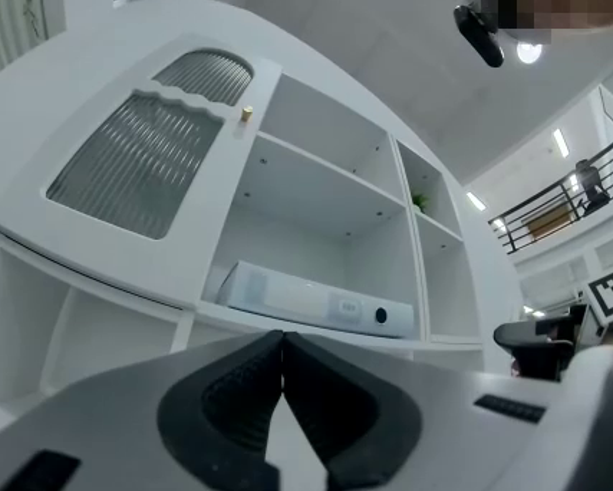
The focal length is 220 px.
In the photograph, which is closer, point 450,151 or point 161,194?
point 161,194

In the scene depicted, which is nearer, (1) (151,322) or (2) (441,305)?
(1) (151,322)

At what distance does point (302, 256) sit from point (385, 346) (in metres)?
0.324

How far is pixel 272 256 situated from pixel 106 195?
0.395 meters

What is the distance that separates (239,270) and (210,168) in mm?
149

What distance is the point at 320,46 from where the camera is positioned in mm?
2691

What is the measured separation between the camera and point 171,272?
8.07 inches

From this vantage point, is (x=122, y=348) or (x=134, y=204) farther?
(x=122, y=348)

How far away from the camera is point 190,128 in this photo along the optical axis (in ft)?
0.931

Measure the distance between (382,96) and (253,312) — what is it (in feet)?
13.272

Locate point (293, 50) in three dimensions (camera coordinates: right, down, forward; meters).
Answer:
(-0.049, -1.338, 1.165)

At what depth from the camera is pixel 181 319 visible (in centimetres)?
20.7

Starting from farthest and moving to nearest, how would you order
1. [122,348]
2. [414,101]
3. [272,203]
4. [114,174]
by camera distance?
[414,101]
[272,203]
[122,348]
[114,174]

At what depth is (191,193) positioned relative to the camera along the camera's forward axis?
0.806ft

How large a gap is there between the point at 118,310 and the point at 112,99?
0.370m

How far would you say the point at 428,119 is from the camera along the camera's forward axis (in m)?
3.196

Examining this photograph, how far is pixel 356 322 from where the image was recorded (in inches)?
12.50

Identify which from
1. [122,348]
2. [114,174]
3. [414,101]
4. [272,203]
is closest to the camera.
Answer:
[114,174]

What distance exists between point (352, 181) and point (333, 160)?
33.3cm

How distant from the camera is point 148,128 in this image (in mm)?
249

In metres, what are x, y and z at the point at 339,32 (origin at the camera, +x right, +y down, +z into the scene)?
(0.617, -3.205, 2.433)

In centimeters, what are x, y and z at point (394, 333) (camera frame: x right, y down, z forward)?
(15.1, 15.1, 35.3)

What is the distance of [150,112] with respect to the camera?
25.7 cm
